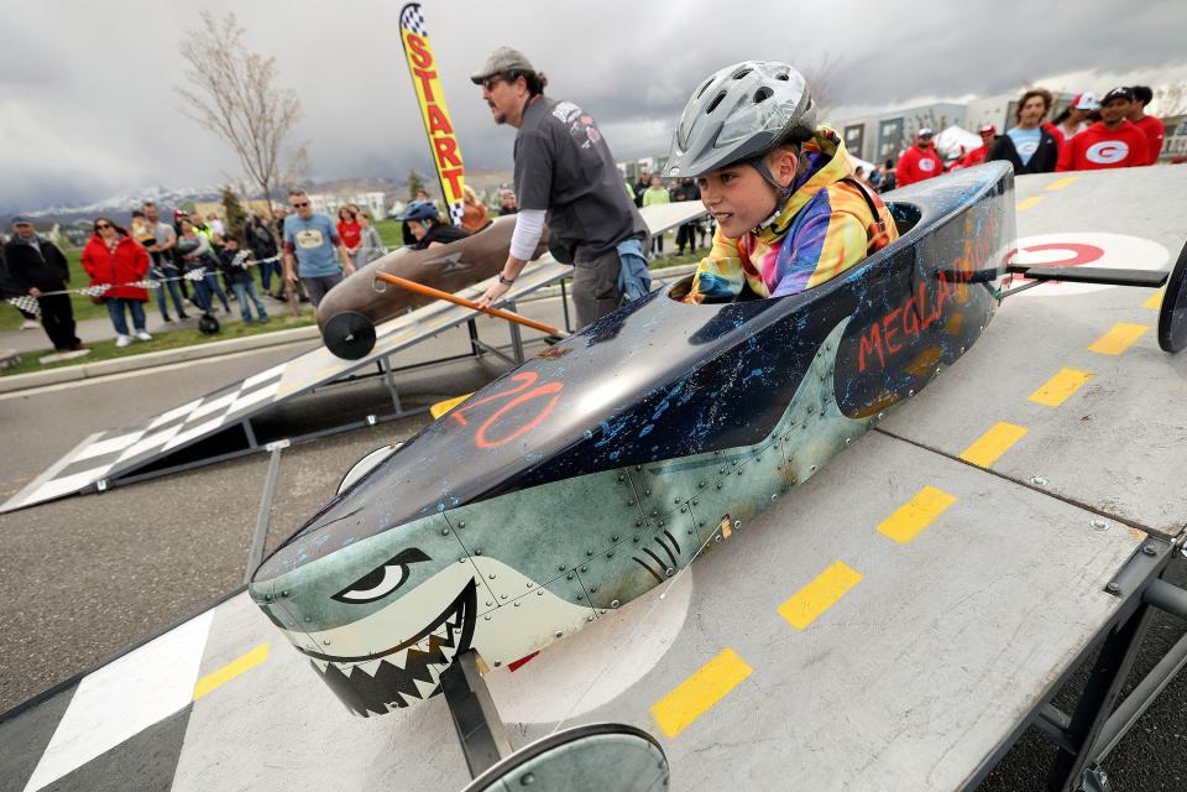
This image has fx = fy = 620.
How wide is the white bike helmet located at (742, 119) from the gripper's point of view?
Around 23.6cm.
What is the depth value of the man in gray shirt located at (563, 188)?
Around 186.8cm.
